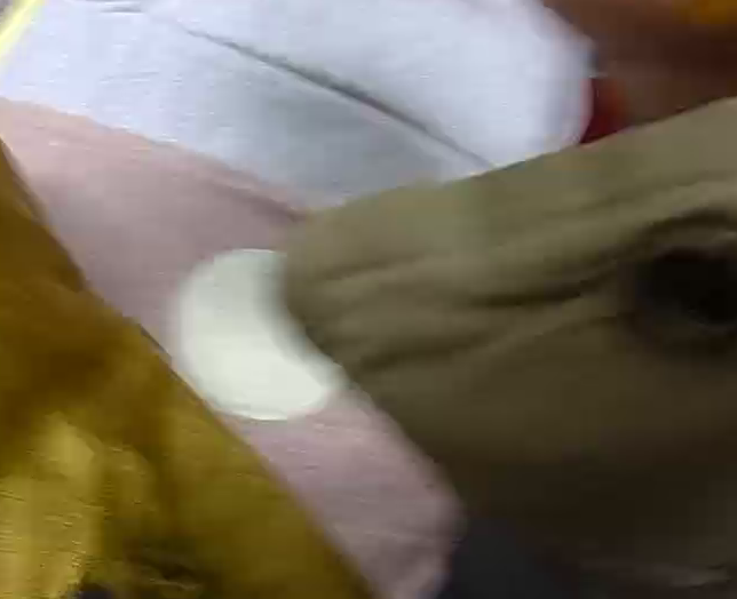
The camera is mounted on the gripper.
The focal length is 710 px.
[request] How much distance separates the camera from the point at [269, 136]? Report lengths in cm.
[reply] 26.6
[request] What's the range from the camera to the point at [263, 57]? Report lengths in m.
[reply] 0.280
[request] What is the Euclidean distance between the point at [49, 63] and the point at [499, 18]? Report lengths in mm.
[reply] 194
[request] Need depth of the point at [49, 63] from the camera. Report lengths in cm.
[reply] 24.9
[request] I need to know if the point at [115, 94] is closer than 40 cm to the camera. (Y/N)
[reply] Y
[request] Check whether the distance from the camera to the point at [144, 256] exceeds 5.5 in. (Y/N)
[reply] Y
